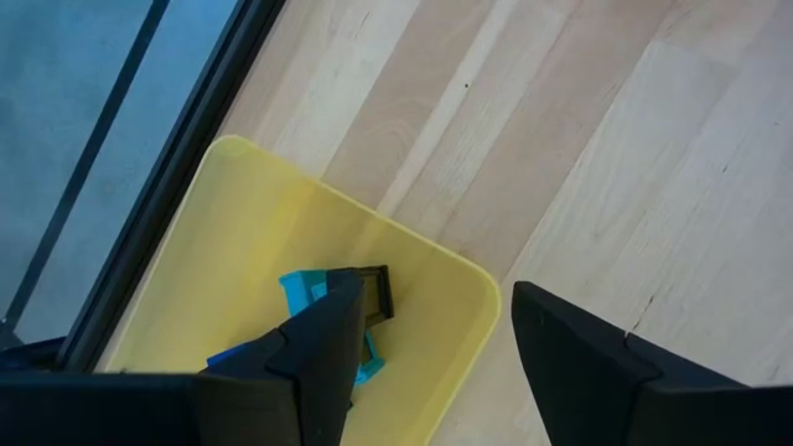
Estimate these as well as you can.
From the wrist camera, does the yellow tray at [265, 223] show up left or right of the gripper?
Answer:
Left.
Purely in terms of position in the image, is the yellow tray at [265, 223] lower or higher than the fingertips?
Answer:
Higher.
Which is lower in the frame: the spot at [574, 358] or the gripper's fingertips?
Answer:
The spot at [574, 358].
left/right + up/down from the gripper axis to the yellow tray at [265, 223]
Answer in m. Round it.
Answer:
Left by 0.11 m, down by 0.04 m.
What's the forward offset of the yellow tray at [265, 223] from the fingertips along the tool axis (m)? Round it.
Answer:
Approx. 0.18 m.
